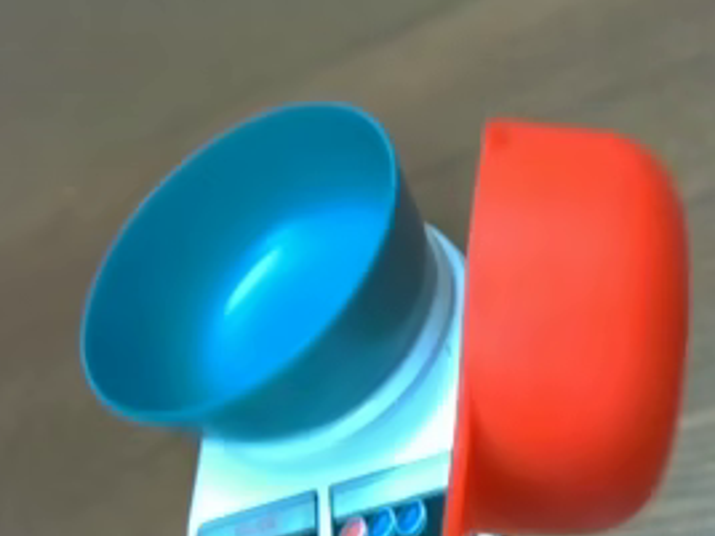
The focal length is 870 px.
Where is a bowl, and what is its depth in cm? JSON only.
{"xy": [257, 308], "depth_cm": 44.6}
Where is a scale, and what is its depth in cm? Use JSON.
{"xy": [316, 508], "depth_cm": 38.3}
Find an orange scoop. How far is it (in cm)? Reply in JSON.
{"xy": [577, 233], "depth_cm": 9.4}
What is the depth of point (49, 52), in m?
0.638
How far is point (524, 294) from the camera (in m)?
0.092
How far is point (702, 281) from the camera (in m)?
0.384
